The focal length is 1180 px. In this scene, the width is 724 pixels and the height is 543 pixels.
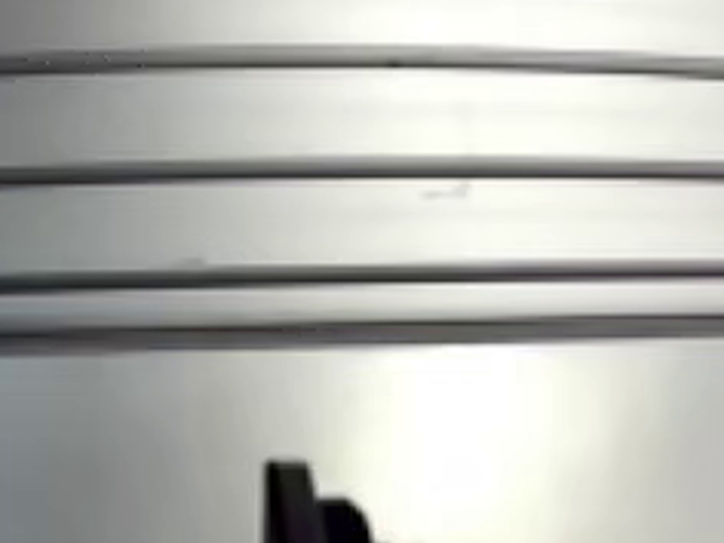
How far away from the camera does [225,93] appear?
19.81 inches

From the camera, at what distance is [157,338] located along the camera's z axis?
1.740ft

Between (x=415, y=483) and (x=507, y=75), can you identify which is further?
(x=415, y=483)

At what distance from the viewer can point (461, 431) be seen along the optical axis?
0.57 meters

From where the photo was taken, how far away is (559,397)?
56.9 centimetres

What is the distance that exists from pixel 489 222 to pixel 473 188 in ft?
0.06

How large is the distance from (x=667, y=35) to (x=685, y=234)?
0.10 meters

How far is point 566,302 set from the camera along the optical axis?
0.56 metres

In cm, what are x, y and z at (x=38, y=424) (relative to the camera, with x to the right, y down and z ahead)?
(-15.0, 7.1, 52.9)

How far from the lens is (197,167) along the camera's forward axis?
0.52 m

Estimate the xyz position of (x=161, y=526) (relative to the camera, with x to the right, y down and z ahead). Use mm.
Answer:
(-97, 124, 559)

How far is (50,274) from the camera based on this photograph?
0.52 m

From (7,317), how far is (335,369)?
153 millimetres

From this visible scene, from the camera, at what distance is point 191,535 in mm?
564

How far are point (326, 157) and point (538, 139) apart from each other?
0.10 m

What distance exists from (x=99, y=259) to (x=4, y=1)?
123 millimetres

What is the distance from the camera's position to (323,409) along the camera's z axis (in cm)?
55.3

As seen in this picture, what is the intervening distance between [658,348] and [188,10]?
0.28 meters

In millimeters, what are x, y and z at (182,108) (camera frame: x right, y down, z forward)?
(-77, -71, 502)

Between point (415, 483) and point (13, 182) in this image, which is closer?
point (13, 182)
